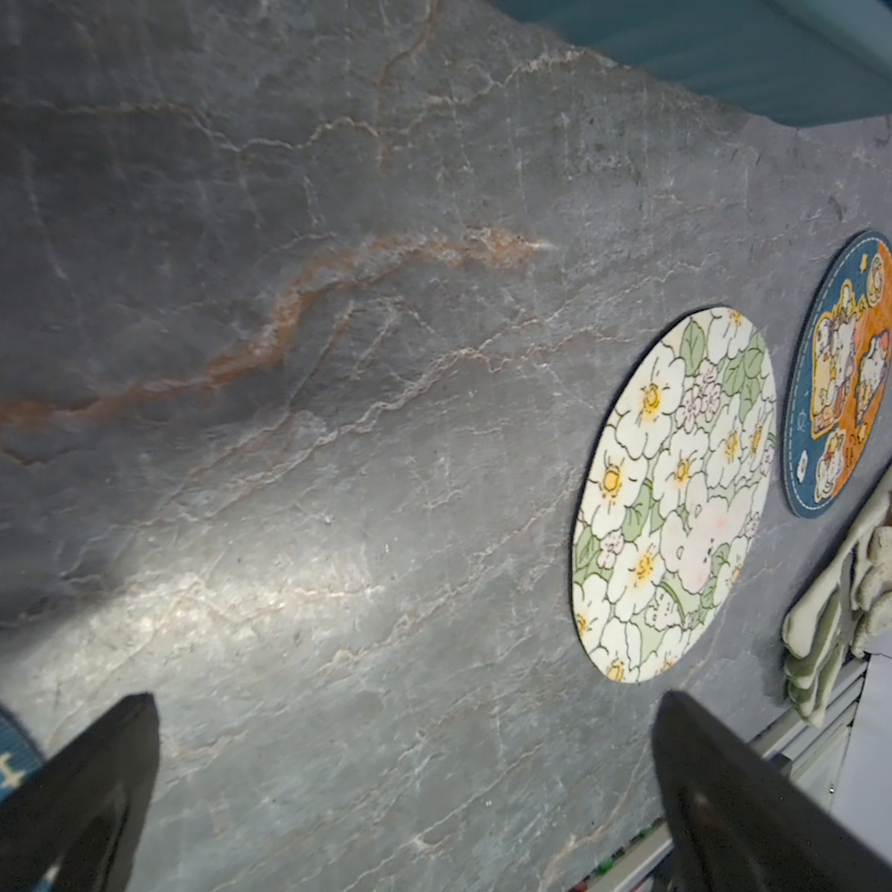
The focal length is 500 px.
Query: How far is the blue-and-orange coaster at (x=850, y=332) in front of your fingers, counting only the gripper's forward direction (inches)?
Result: 10.0 in
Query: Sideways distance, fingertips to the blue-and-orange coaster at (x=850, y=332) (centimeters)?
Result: Right 29.7 cm
